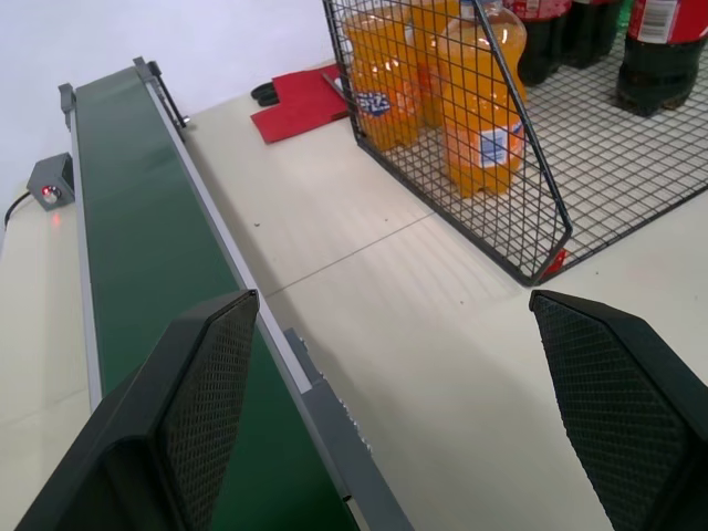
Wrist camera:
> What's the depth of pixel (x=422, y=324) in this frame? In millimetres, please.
Close to 286 millimetres.
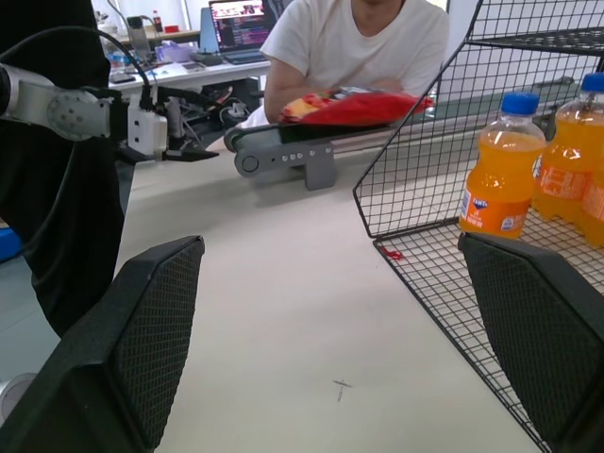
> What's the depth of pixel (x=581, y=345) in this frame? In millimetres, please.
Close to 60 millimetres.
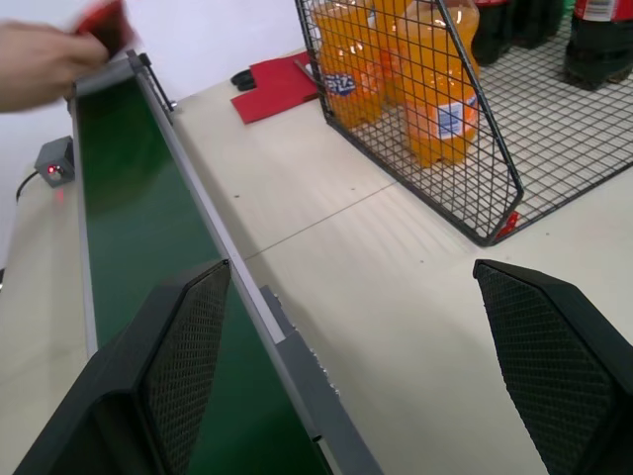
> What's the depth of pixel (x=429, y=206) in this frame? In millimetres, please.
Close to 321 millimetres.
